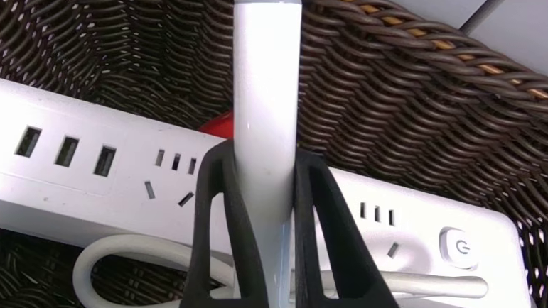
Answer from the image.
Assess if the power strip located at (59, 162) is at a larger distance from the camera than the slim white marker located at (265, 127).
Answer: Yep.
What's the length of the vector from the slim white marker located at (265, 127) to the power strip located at (59, 162)? Give it in mm.
Answer: About 82 mm apart.
What's the length of the vector from the spot at (184, 133) to the spot at (348, 78)? Give it in mm.
Answer: Approximately 81 mm.
Which one is closer up, the spot at (348, 78) or the spot at (77, 199)?
Answer: The closer one is the spot at (77, 199).
What distance is the spot at (342, 20) from the camera at? Give it in mm.
Answer: Depth: 192 mm.
I need to know: is the spot at (150, 30) over 600 mm from the camera?
Answer: Nope.
Please give distance of the spot at (495, 278) from the spot at (77, 199). Give it in mm.
Answer: That's roughly 169 mm.
The spot at (184, 133) is less than 100 mm from camera, true?
Answer: Nope.
